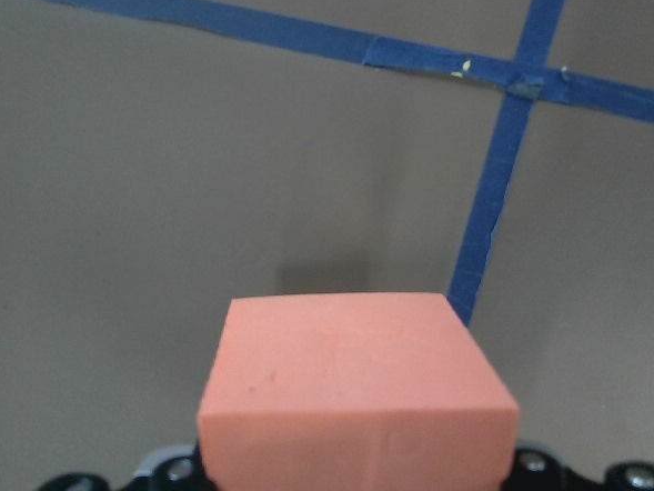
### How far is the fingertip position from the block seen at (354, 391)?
59 millimeters away.

